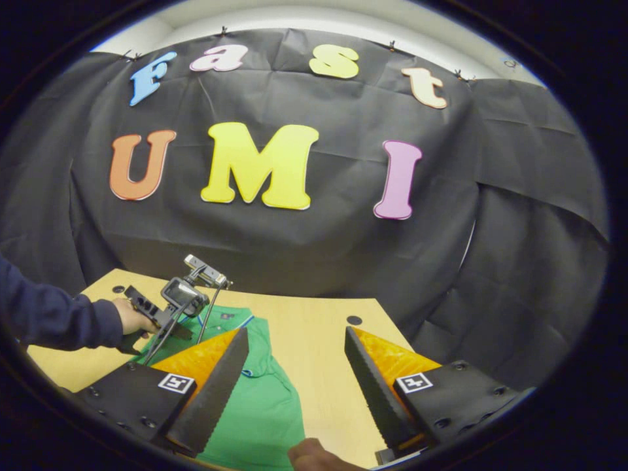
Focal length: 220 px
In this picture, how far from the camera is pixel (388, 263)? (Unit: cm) 76.2 cm
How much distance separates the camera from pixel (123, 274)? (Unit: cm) 58.7 cm
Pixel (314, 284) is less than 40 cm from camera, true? no
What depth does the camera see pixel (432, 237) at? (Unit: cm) 74.5 cm
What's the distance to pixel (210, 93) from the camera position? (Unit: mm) 515 mm
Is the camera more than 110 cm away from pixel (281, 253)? no
